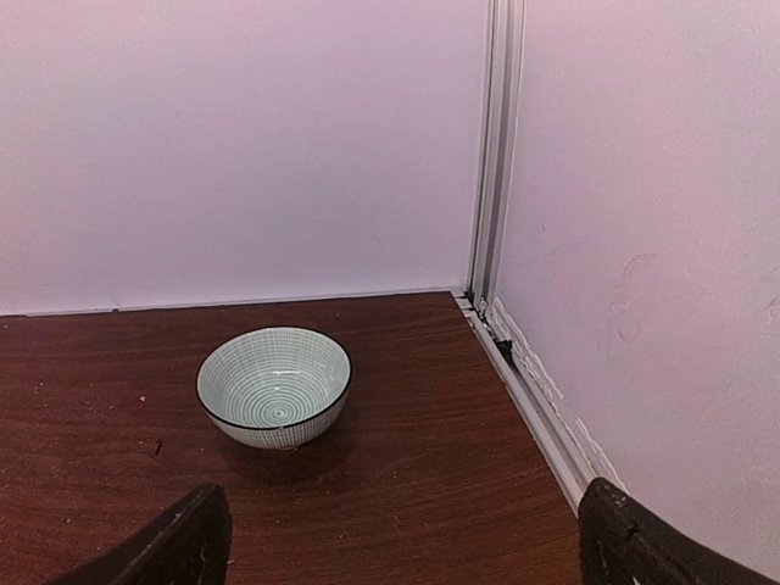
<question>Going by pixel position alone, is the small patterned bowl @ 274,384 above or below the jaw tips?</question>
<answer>above</answer>
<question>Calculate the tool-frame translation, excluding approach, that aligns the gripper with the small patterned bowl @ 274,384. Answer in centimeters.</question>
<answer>9.8 cm to the left, 10.6 cm down</answer>
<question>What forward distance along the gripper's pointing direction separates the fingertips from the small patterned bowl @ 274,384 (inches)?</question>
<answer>7.6 in</answer>
